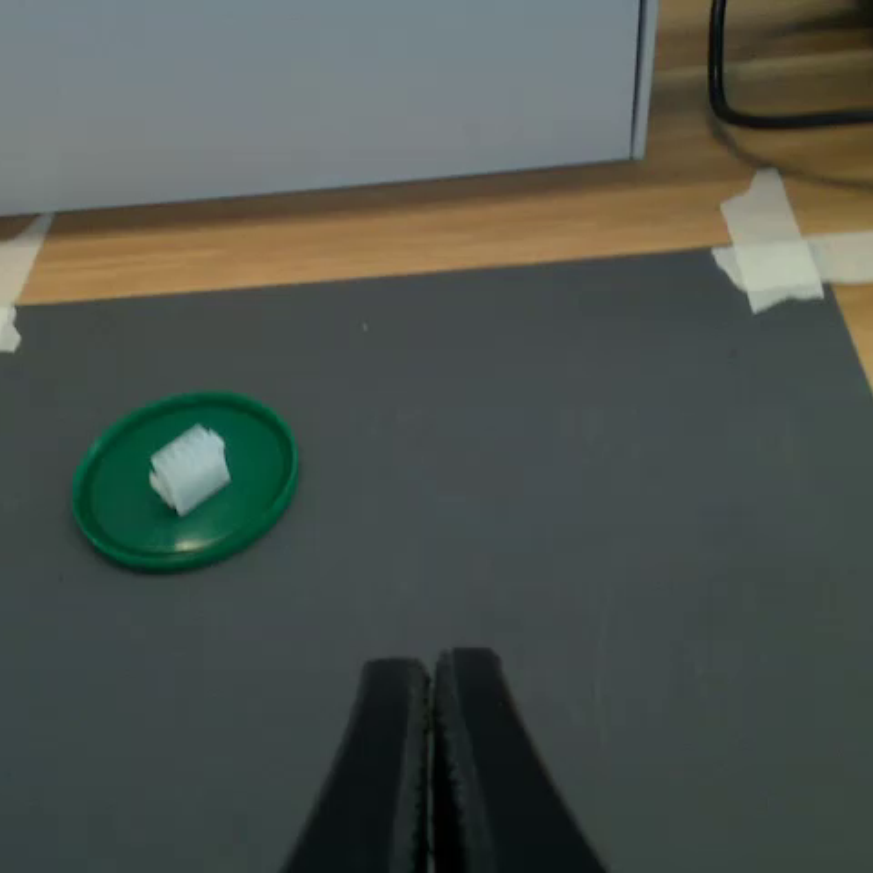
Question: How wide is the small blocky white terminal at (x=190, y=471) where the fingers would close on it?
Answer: about 30 mm

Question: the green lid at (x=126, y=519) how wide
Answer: about 86 mm

